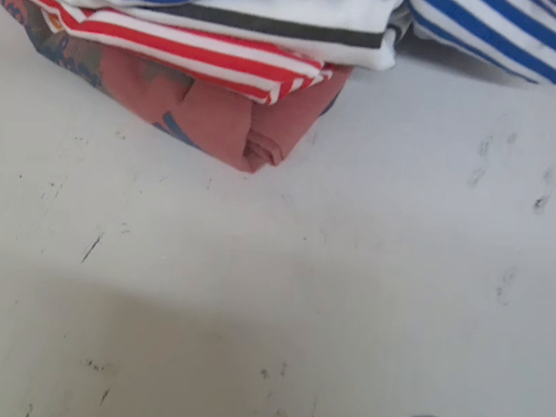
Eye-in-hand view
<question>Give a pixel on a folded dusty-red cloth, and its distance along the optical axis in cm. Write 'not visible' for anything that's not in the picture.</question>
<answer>column 206, row 113, 19 cm</answer>
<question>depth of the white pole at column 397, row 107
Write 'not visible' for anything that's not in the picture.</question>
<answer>not visible</answer>
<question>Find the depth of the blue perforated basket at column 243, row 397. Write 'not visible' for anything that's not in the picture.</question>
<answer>not visible</answer>
